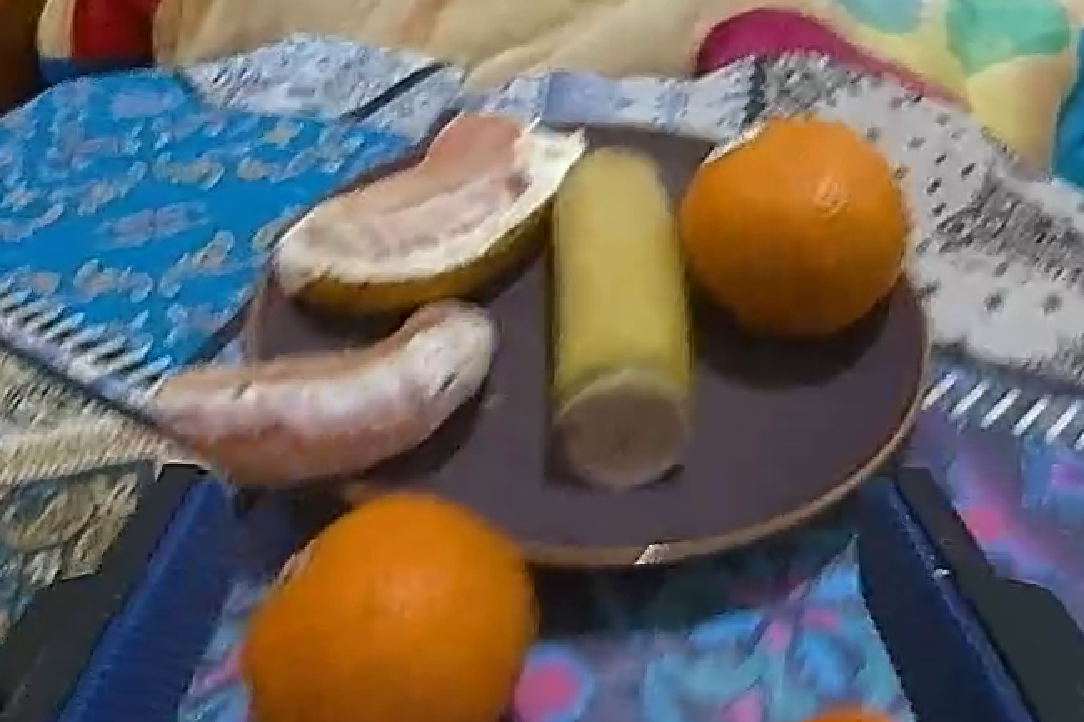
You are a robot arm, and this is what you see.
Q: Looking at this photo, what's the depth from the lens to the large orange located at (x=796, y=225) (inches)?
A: 10.8 in
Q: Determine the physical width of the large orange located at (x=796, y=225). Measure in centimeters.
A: 6.3 cm
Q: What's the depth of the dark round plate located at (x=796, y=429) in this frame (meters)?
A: 0.265 m
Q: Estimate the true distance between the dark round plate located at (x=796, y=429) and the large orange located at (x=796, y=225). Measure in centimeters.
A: 5.5 cm
